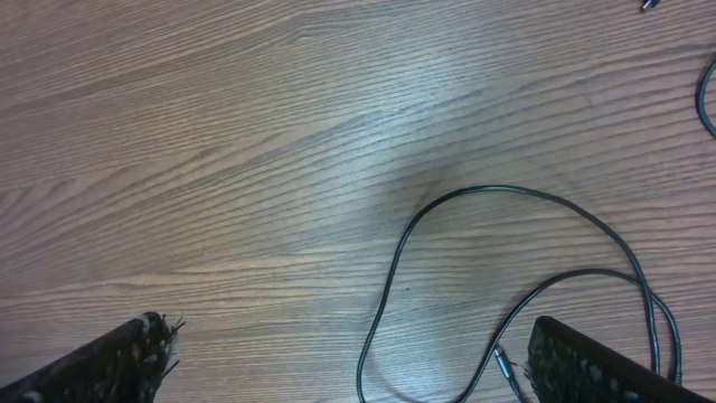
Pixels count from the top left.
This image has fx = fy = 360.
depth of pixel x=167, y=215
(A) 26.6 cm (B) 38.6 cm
(B) 38.6 cm
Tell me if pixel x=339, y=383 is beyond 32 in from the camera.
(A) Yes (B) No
(B) No
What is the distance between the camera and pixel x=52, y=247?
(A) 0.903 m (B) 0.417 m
(B) 0.417 m
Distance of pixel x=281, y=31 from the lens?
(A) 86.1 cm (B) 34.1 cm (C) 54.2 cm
(B) 34.1 cm
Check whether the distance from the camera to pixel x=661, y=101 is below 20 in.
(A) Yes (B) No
(A) Yes
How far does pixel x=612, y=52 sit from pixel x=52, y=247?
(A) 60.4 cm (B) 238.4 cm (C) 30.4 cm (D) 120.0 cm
(A) 60.4 cm
